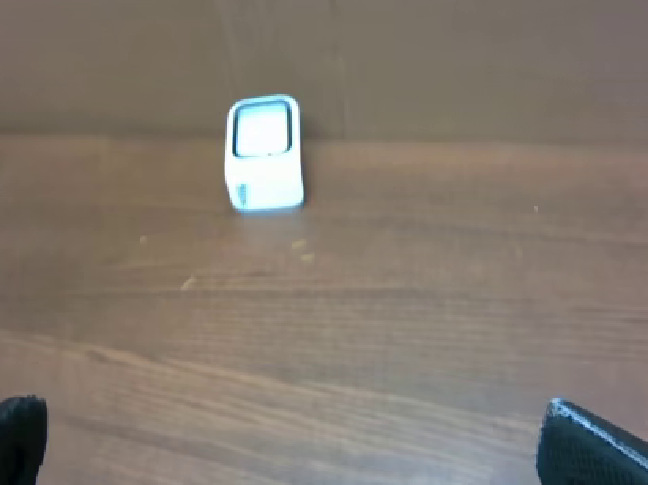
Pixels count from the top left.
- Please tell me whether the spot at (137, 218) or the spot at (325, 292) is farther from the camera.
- The spot at (137, 218).
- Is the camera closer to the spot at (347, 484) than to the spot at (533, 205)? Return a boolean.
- True
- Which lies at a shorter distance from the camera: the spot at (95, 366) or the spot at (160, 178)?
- The spot at (95, 366).
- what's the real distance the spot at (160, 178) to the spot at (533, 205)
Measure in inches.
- 18.8 inches.
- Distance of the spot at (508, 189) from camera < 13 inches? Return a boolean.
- False
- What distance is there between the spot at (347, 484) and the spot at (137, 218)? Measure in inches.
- 16.5 inches.
